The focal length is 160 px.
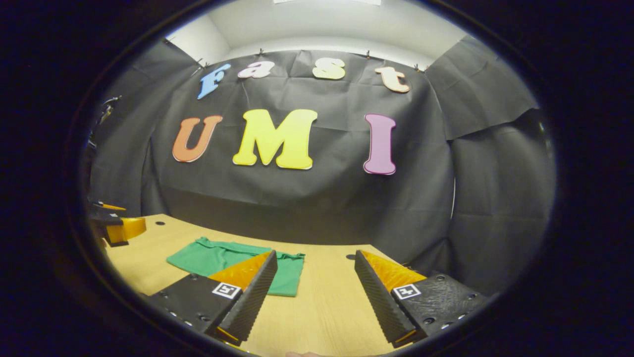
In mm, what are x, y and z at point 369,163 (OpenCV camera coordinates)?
(211, -92, 624)

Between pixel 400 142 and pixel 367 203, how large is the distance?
35.9 cm

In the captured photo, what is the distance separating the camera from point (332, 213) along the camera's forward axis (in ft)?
2.104

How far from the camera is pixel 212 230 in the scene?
1.913ft

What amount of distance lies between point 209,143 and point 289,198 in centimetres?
49.9

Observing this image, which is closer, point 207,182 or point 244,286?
point 244,286

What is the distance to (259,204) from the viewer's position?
0.609 meters

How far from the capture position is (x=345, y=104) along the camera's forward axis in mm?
688

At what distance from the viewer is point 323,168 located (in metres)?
0.633

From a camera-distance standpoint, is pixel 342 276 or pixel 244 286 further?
pixel 342 276

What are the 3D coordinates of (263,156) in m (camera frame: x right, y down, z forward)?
(-0.230, -0.127, 0.631)

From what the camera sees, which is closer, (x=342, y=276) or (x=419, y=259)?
(x=342, y=276)

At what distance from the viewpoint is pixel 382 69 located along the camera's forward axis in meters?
0.733

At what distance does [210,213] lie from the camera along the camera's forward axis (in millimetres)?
584

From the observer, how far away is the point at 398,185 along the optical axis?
0.640 m

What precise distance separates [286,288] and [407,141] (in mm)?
807

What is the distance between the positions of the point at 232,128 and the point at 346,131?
1.765ft
